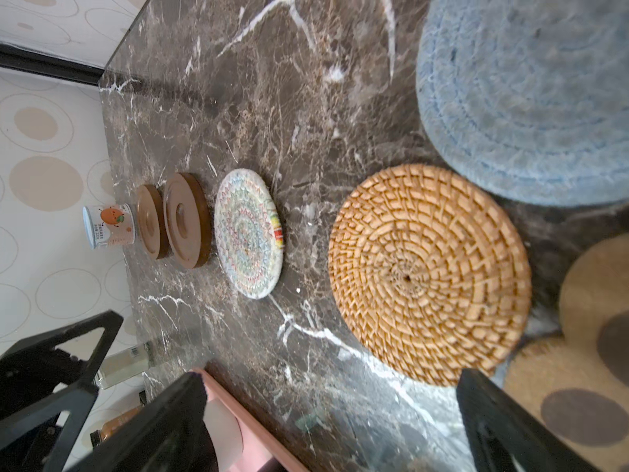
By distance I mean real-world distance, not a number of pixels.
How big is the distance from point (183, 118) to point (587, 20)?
33.5 centimetres

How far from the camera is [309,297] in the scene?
0.20 metres

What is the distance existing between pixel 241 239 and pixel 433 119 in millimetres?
183

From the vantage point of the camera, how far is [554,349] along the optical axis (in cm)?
9.4

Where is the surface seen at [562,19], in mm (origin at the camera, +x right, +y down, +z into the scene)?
(82, -67, 81)

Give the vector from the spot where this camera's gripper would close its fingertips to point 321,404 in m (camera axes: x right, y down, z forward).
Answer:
(0.001, 0.072, 0.112)

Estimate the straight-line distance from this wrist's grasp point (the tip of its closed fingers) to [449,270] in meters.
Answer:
0.07

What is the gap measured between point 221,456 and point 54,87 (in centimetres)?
72.5

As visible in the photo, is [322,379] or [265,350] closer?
[322,379]

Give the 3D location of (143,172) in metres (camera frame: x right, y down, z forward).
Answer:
(-0.270, -0.095, 0.440)

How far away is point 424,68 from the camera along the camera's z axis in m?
0.11

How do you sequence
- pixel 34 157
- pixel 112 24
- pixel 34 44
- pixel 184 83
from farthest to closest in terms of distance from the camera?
pixel 34 157 → pixel 34 44 → pixel 112 24 → pixel 184 83

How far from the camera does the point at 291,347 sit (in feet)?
0.73

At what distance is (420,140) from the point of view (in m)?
0.12

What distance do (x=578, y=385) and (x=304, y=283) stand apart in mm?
151

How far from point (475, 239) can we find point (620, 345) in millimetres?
54

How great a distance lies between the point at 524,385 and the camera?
0.10 m

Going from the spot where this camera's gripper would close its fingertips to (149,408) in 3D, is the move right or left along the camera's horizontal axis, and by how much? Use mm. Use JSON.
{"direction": "left", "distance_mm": 51}

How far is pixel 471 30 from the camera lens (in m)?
0.10

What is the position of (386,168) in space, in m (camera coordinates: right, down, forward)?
(0.039, -0.034, 0.140)

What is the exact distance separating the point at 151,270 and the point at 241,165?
0.36 meters

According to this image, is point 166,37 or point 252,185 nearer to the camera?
point 252,185

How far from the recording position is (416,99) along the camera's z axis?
0.407 feet

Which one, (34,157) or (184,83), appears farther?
(34,157)

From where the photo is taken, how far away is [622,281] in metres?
0.08

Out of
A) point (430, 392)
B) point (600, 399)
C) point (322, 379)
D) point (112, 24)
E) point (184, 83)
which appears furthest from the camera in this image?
point (112, 24)

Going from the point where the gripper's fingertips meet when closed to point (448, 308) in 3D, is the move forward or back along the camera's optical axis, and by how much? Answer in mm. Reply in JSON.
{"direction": "forward", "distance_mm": 27}
